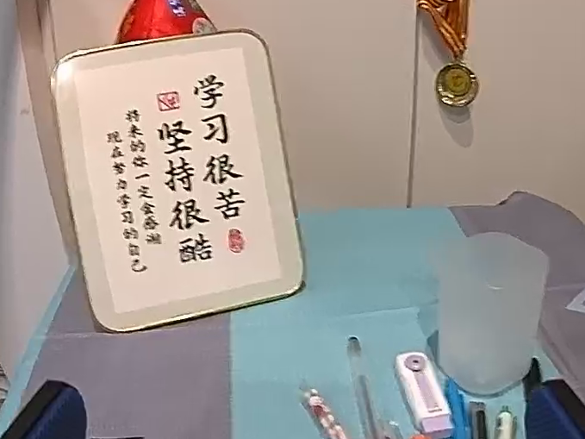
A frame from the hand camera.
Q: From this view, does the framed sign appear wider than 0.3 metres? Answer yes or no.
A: No.
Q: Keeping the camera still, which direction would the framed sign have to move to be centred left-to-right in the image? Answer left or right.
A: Right.
